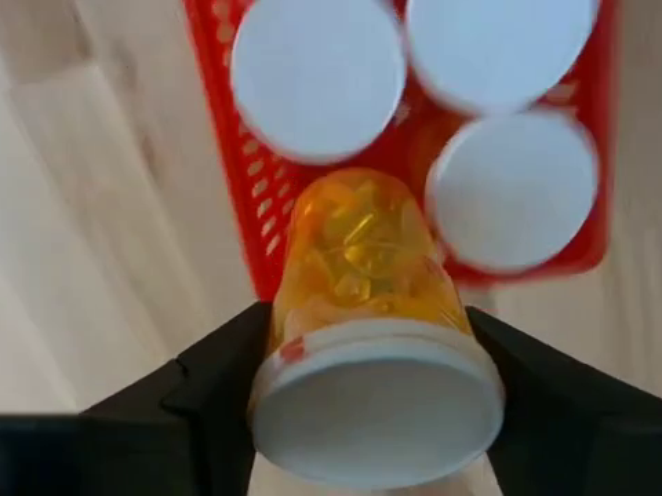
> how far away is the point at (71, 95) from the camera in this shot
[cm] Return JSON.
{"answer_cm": 18.5}
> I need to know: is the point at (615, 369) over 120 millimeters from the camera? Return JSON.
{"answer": true}
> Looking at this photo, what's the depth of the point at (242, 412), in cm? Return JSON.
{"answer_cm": 7.7}
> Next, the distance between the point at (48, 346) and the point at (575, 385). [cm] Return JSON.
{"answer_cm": 24.1}
